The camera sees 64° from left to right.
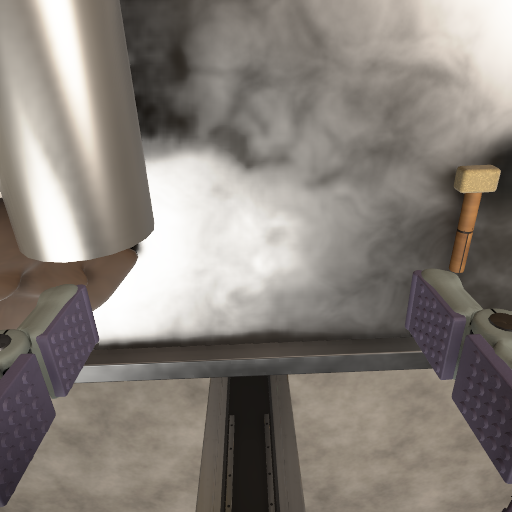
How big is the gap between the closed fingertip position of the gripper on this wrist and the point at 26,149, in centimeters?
18.8

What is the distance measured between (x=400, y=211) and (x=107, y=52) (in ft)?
1.072

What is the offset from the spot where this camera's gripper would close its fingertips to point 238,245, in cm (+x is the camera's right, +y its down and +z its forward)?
(-1.8, -2.8, 32.2)

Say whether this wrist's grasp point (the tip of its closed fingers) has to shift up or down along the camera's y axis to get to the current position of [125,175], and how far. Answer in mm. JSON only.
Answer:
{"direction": "up", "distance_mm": 71}

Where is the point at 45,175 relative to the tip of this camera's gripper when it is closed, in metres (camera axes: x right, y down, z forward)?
(-0.127, -0.066, 0.111)

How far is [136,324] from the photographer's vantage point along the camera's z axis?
0.506 metres

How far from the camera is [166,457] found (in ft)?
6.288

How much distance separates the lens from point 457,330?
0.111 m

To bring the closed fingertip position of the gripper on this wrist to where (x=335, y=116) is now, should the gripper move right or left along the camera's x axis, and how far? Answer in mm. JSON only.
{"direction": "right", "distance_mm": 80}

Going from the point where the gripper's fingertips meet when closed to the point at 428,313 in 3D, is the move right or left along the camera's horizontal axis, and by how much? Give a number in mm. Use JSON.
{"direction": "right", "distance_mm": 53}

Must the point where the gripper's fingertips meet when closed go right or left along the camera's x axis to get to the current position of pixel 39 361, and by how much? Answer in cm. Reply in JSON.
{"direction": "left", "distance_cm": 5.7}

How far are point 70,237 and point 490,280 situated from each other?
1.509 feet

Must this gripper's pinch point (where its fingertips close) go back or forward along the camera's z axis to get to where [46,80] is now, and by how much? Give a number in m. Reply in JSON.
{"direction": "forward", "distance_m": 0.089}

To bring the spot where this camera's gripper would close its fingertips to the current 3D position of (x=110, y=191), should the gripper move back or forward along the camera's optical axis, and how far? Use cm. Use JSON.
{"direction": "forward", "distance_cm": 13.1}

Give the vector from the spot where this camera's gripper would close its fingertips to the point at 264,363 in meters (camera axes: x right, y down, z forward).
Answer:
(0.012, 0.115, 0.361)

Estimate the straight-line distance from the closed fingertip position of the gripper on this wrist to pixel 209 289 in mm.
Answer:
352

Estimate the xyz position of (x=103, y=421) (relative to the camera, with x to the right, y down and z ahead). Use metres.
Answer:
(-0.673, 0.730, 1.803)

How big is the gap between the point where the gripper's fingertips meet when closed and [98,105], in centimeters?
18.0

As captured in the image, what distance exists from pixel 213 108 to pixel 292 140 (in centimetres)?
8.4

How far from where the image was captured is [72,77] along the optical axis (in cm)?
23.4
